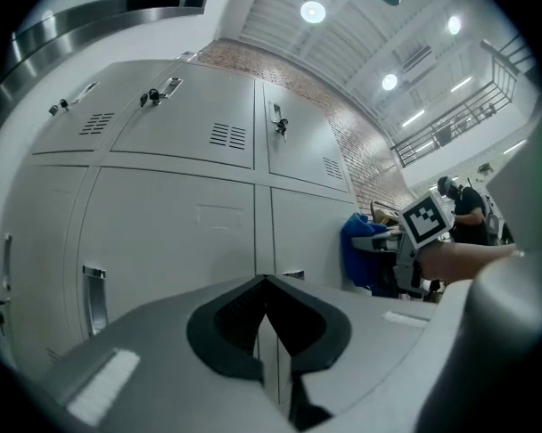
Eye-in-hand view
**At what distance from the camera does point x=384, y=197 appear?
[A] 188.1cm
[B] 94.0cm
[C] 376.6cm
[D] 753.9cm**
A

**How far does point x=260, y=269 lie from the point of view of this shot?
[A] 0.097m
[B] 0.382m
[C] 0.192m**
C

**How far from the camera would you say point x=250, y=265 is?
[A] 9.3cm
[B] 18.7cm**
B

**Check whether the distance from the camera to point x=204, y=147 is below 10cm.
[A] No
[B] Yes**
A

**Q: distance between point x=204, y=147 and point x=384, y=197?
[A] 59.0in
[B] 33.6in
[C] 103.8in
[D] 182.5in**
C

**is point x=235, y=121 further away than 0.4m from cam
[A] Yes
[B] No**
B

